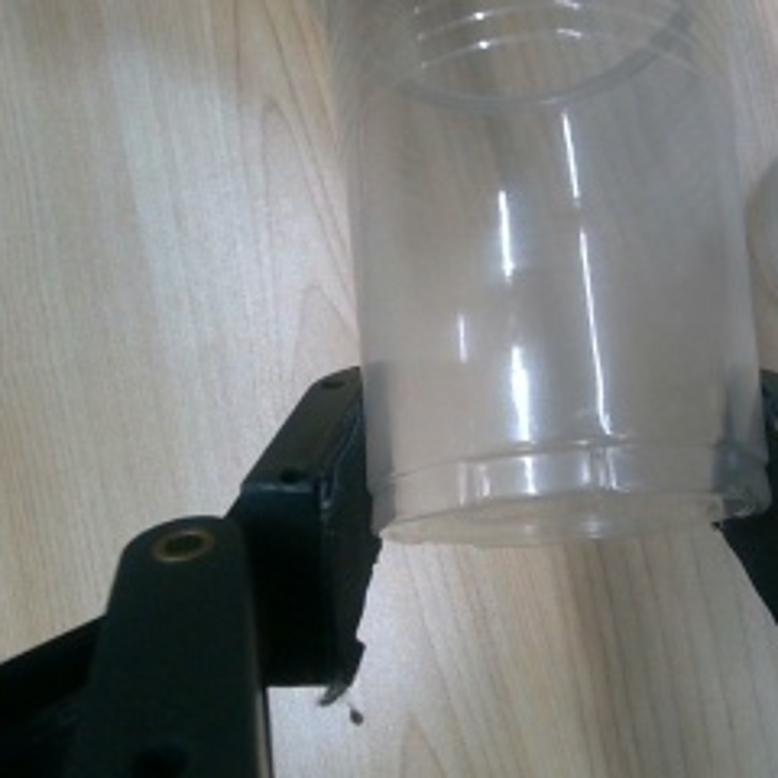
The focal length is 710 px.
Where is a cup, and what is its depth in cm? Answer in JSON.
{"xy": [536, 131], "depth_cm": 7.5}
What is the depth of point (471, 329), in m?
0.07
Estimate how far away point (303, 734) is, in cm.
19.5
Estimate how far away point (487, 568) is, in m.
0.20
